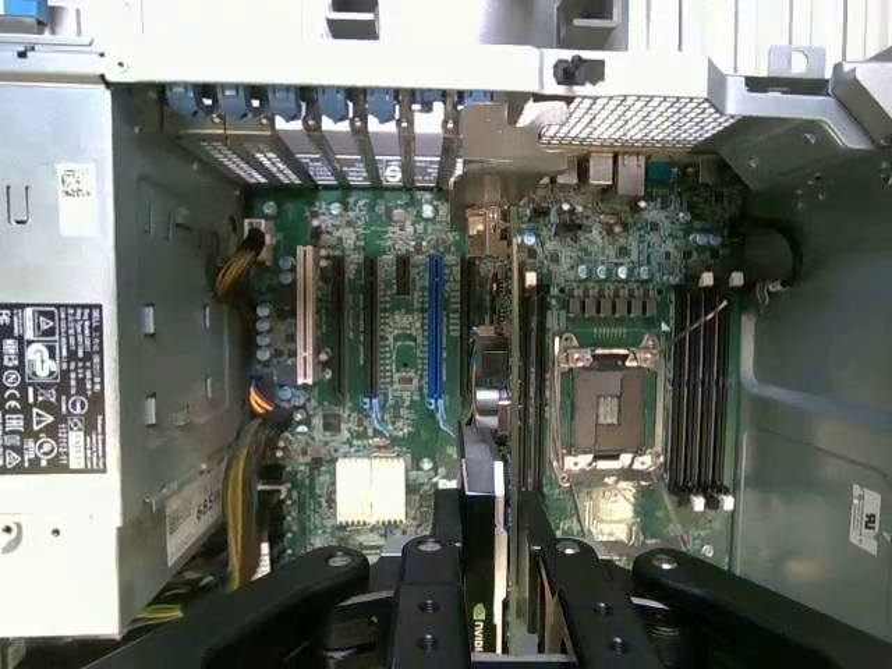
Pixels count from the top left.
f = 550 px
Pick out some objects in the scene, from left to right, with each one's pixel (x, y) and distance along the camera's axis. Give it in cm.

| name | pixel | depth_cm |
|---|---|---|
| green motherboard | [372, 305] | 34.4 |
| metal computer case | [774, 88] | 22.5 |

